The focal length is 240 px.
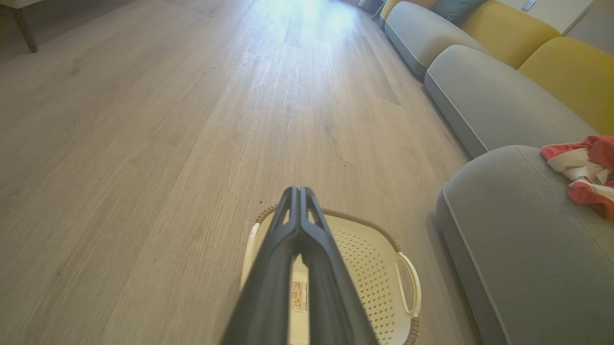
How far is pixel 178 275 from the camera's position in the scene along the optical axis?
0.45m

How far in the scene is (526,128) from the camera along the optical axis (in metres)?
0.90

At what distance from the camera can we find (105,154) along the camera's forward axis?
57.4cm

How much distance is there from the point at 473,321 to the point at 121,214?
0.88 metres

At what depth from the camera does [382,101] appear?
1.31 m

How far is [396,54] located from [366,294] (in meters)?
2.16

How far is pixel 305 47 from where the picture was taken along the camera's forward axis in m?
1.50

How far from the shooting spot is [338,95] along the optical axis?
46.79 inches

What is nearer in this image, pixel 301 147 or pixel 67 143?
pixel 67 143

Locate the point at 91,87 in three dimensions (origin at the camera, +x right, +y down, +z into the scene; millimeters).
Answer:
(-657, -241, 700)

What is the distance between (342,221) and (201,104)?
0.63 metres

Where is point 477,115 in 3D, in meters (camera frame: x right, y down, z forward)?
(0.861, -0.249, 1.141)

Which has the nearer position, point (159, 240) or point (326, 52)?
point (159, 240)

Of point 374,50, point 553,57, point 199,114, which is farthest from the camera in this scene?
point 374,50

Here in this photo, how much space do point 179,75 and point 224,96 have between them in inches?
7.51

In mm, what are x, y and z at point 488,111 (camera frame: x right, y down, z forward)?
(877, -255, 1088)

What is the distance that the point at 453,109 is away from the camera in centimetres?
130.1

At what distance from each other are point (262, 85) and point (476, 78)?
43.77 inches

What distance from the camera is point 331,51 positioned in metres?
1.59

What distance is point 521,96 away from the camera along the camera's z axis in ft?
3.25

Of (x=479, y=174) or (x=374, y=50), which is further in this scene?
(x=374, y=50)

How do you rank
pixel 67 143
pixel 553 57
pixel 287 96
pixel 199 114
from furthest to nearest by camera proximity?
pixel 553 57
pixel 287 96
pixel 199 114
pixel 67 143

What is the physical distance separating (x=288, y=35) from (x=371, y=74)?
2.014ft
